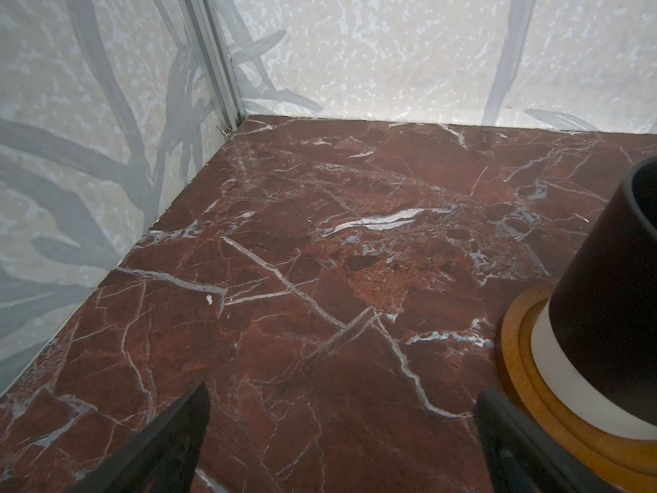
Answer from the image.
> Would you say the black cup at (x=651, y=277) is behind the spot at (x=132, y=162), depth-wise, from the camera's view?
no
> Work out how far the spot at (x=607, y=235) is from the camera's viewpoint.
10.1 cm
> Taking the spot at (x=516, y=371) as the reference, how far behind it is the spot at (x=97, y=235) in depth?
14.2 cm
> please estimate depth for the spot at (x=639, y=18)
28.2 cm
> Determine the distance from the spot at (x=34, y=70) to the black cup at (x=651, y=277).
39.9 cm
